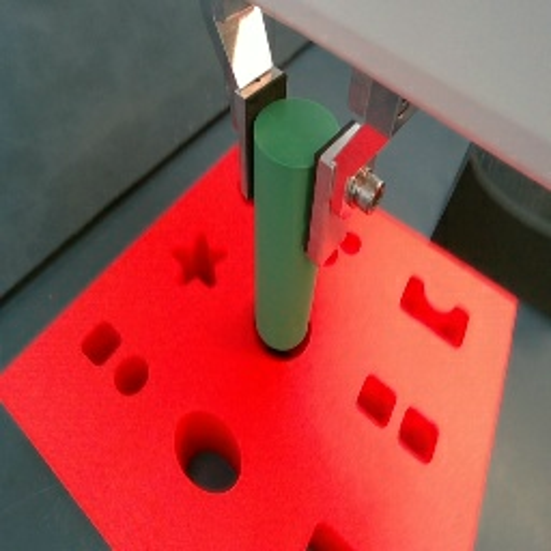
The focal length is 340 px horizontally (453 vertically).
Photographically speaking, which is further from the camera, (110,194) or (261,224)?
(110,194)

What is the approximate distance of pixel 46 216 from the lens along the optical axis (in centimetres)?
27.0

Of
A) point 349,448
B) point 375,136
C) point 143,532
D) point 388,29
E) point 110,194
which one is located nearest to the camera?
point 388,29

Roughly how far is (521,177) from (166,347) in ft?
1.18

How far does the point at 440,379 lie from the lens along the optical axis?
0.19 m

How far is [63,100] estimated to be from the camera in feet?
0.91

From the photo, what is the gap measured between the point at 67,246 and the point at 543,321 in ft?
1.34

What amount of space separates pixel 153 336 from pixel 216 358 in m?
0.04

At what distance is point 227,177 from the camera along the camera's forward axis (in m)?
0.26

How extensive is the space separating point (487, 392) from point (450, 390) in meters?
0.02

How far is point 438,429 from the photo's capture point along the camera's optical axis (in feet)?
0.59

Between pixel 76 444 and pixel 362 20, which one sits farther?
pixel 76 444

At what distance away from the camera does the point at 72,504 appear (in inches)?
7.67

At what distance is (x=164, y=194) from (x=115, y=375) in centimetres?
17.2

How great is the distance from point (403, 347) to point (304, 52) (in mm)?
396

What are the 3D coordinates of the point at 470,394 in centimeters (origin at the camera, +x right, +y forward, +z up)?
(11.5, 19.1, -5.0)

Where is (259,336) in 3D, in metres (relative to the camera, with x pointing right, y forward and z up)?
(-0.006, 0.199, -0.026)

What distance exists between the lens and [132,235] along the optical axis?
295mm

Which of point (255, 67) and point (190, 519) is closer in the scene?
point (255, 67)

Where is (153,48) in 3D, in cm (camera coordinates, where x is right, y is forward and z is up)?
(-11.4, 33.1, 17.1)

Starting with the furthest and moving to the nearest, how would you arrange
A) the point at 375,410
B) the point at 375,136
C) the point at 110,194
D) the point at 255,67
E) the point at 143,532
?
the point at 110,194 → the point at 375,410 → the point at 143,532 → the point at 255,67 → the point at 375,136

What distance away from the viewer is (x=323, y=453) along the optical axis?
0.558 ft

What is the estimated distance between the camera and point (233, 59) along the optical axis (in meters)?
0.12
